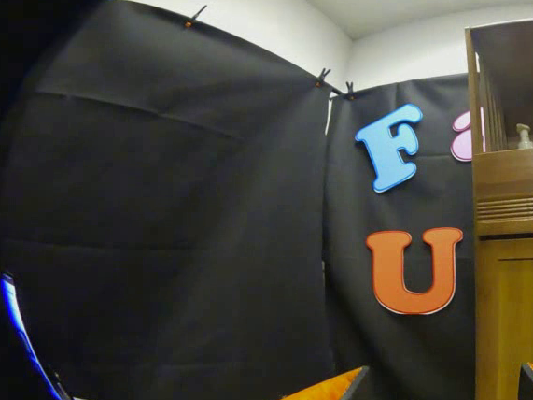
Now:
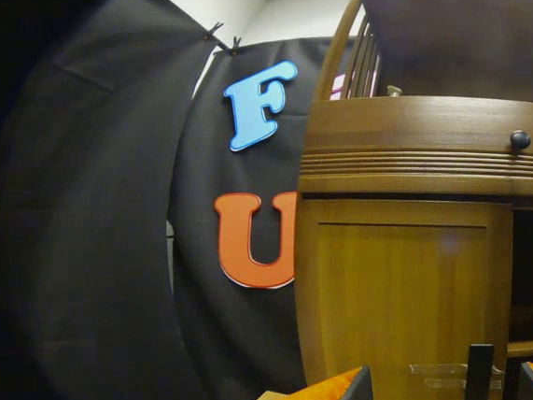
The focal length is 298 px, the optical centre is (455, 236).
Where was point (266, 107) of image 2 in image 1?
[401, 150]
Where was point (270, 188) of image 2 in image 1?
[419, 225]
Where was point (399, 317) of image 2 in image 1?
out of view
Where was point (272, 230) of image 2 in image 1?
[424, 262]
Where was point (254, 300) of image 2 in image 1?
[408, 325]
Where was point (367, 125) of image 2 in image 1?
[527, 174]
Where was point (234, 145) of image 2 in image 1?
[378, 187]
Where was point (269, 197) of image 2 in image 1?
[419, 233]
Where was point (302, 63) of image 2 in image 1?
[424, 104]
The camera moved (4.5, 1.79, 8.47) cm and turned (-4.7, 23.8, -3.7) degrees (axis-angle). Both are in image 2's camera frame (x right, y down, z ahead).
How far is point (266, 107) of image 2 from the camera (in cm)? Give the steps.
Match in image 1: (401, 150)
Lens distortion: too large to triangulate
Depth by eye ≈ 67.8 cm
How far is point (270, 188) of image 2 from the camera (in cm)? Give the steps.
Match in image 1: (419, 225)
Lens distortion: too large to triangulate
Depth by eye ≈ 67.7 cm
